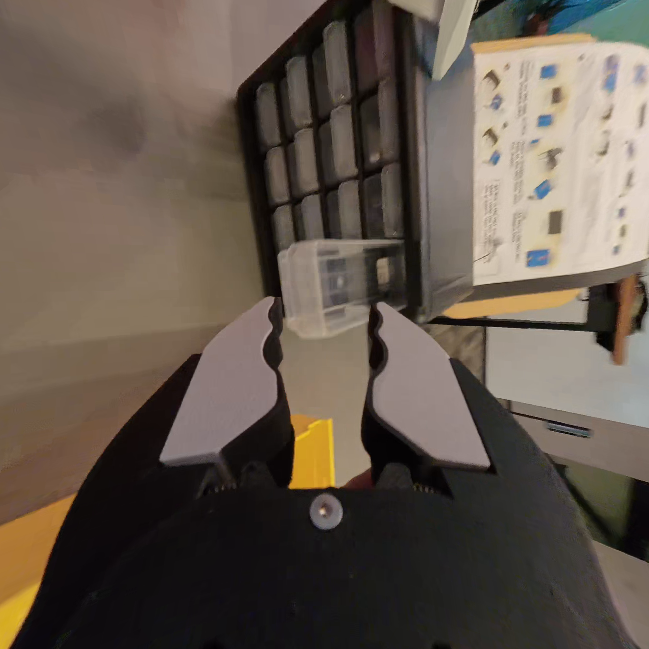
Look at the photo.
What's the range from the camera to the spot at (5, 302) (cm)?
19.6 centimeters
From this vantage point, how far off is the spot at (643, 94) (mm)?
375 millimeters
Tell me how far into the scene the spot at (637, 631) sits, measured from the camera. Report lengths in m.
3.769 meters
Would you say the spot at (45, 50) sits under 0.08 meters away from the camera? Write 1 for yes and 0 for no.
0
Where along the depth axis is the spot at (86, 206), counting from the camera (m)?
0.226 meters
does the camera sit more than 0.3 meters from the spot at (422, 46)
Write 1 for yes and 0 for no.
0
